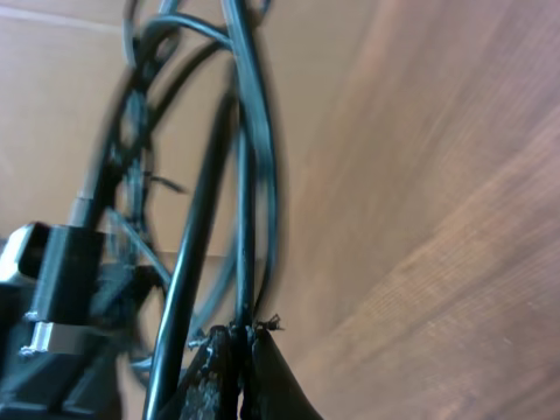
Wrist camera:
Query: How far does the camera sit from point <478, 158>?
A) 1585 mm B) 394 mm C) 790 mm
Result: B
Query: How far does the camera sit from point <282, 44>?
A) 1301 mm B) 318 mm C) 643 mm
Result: C
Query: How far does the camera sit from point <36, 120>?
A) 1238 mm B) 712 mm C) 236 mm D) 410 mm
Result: B
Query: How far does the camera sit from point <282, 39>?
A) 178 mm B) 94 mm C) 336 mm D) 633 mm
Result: D
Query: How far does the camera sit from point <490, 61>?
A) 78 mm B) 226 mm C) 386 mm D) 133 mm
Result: C
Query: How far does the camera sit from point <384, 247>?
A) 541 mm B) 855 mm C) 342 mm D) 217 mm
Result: A
